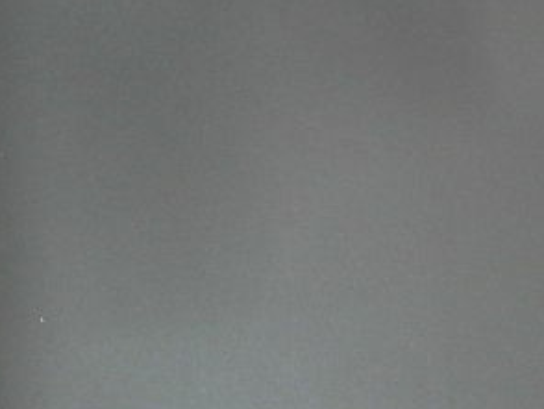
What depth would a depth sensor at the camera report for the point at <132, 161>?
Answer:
The depth is 48.2 centimeters.
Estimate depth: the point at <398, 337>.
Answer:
I'd say 48.5 centimeters.
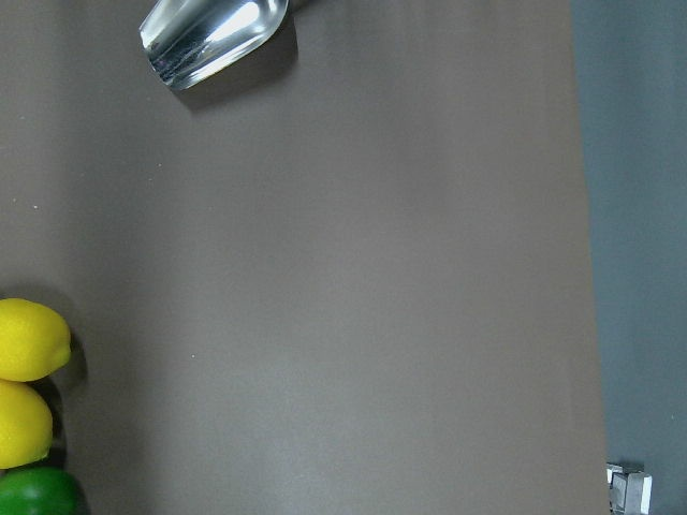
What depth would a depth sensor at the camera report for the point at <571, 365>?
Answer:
The depth is 48.4 centimeters.
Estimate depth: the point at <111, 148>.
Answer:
I'd say 45.8 centimeters.
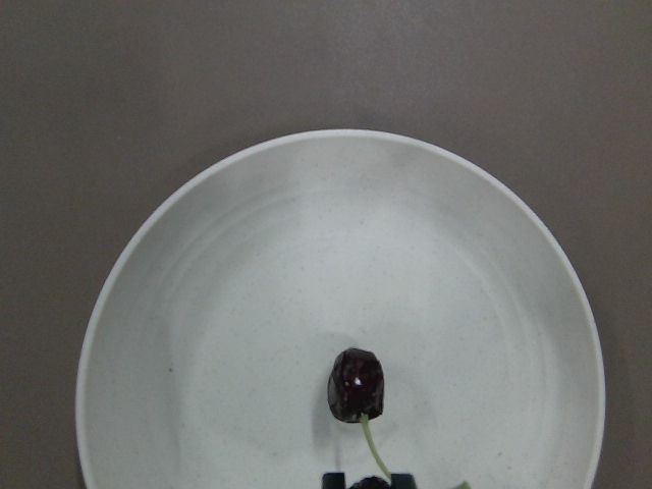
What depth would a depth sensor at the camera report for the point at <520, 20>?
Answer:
The depth is 23.0 centimeters.
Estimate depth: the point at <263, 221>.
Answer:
I'd say 19.6 centimeters.
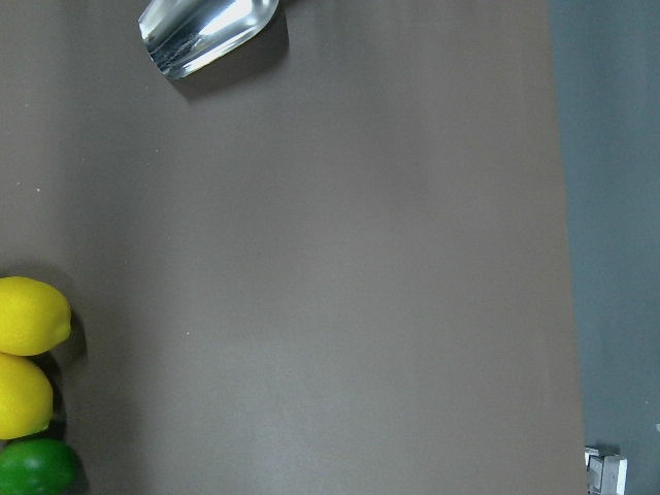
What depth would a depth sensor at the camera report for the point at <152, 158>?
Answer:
The depth is 46.4 centimeters.
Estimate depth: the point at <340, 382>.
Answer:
I'd say 47.0 centimeters.
